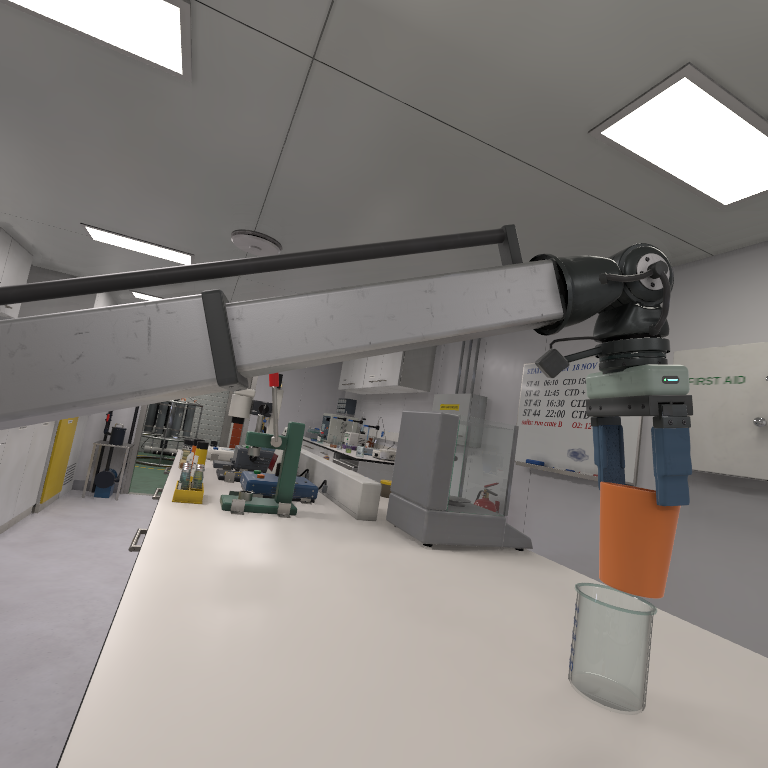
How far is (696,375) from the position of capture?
162.8 cm

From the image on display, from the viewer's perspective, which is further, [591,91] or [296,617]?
[591,91]

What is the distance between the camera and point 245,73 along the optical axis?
1.226 m

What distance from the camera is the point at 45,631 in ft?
6.577

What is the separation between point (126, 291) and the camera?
4200 millimetres

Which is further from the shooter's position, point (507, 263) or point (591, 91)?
point (591, 91)

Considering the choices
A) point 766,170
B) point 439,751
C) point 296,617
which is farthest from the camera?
point 766,170

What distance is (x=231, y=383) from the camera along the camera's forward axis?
0.348 meters

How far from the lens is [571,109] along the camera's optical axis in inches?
46.04

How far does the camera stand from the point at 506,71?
108.4 cm

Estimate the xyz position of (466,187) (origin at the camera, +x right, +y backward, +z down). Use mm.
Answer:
(307, -1602, -730)

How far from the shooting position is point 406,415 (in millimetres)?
1154

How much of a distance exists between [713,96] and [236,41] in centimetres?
120.6

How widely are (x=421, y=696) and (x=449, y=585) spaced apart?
343 millimetres

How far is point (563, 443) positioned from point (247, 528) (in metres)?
1.895

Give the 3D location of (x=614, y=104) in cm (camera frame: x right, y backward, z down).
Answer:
(60.5, -113.1, -73.3)

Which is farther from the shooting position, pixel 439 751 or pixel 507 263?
pixel 507 263

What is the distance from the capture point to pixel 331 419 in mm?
4987

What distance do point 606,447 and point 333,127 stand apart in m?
1.342

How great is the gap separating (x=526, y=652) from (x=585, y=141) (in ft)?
4.441

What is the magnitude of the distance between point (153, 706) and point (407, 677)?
0.769 ft

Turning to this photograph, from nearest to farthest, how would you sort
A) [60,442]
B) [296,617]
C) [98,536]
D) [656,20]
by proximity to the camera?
[296,617], [656,20], [98,536], [60,442]

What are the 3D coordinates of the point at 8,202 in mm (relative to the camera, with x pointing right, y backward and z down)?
(-2130, -2446, -1030)
